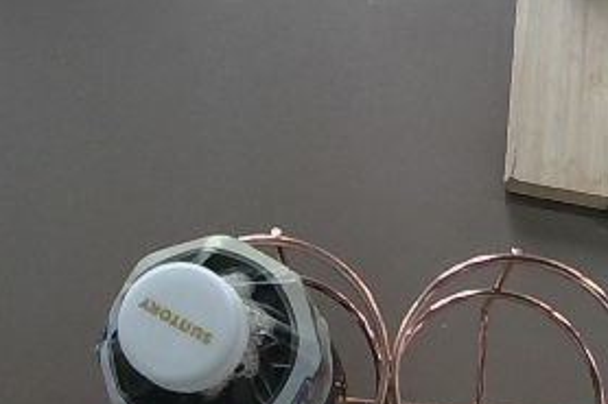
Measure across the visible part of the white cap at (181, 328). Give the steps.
Actual size ~ 3.7 cm
Edge pixels: (147, 376), (217, 278)
Apparent size = sqrt((217 - 147)**2 + (376 - 278)**2) = 120 px
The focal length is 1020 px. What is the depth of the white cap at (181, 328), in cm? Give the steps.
Distance = focal length * actual size / apparent size = 1020 * 3.7 / 120 = 31.4 cm
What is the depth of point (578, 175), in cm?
55.6
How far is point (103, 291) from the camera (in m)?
0.508
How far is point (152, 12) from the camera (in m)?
0.580
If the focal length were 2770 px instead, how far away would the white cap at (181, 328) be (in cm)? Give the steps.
Distance = focal length * actual size / apparent size = 2770 * 3.7 / 120 = 85.4 cm
